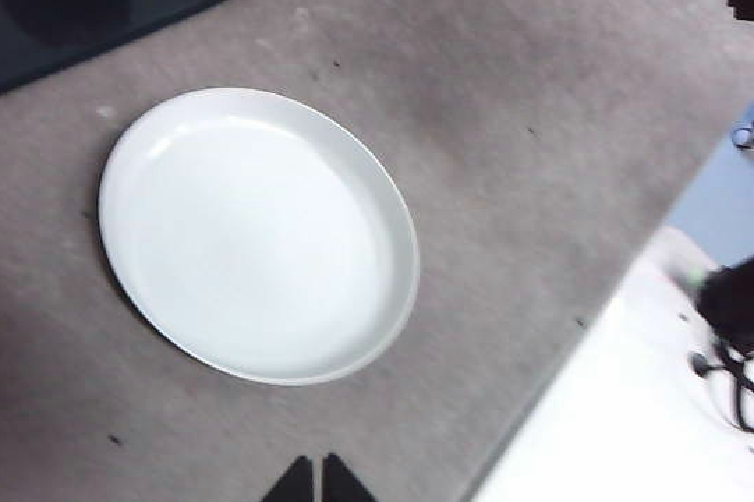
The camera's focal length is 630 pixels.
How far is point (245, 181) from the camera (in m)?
0.383
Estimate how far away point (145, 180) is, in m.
0.355
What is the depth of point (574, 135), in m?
0.523
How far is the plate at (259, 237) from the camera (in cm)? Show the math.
Real size ≈ 19.0 cm
Opposite edges: (121, 137), (397, 334)
Size in the image = √((397 - 121)² + (334 - 137)²) = 339 px
Depth = focal length · real size / size in the image = 630 · 19.0 / 339 = 35.3 cm
